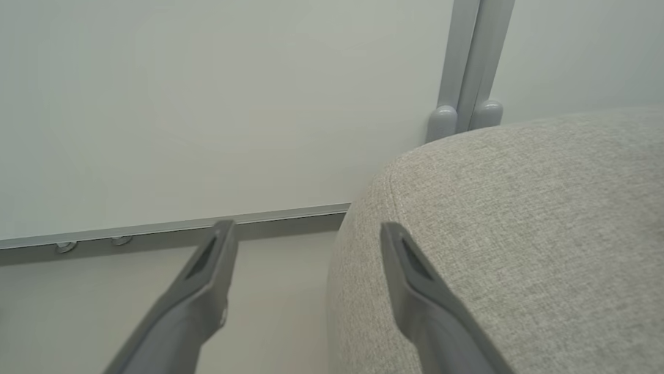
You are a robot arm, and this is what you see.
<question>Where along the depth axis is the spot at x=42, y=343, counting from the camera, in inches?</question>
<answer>18.5 in</answer>
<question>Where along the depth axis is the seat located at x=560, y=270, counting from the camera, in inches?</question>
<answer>5.9 in</answer>
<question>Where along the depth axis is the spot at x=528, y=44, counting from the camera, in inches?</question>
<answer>19.0 in</answer>
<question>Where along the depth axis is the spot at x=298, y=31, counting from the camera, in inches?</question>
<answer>16.9 in</answer>
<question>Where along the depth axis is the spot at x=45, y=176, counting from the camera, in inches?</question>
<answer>18.9 in</answer>
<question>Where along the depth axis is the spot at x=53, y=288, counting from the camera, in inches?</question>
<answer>21.7 in</answer>
